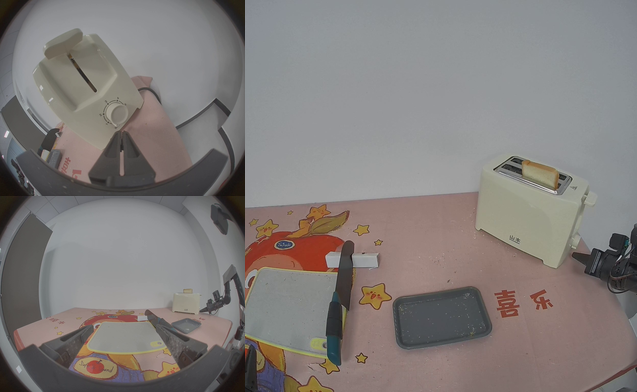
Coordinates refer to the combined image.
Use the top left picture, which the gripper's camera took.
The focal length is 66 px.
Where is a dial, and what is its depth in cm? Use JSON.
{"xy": [117, 113], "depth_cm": 8.5}
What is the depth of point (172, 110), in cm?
42.9
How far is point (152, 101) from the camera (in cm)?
13.0
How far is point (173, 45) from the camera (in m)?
0.220
